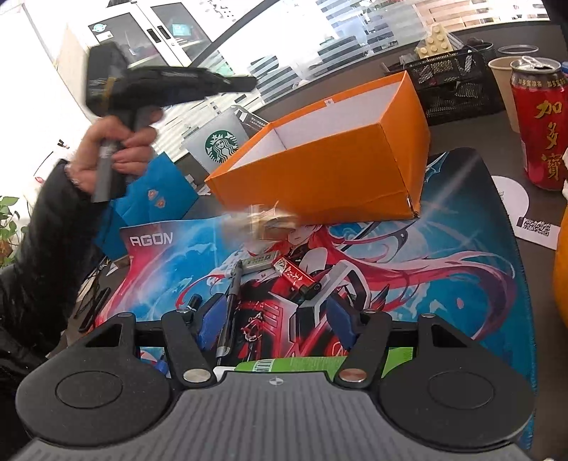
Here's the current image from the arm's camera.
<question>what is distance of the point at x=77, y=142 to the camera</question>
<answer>89.0 cm</answer>
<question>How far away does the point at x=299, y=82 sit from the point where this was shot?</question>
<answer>51.3 cm</answer>
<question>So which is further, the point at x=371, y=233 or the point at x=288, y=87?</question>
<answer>The point at x=288, y=87</answer>
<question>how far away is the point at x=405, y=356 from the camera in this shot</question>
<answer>12.8 cm</answer>
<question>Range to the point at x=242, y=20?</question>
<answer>44.2 cm</answer>
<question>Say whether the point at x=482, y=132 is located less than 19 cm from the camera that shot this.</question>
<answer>No</answer>
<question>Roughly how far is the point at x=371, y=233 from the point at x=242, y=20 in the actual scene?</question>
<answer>53.9 cm</answer>
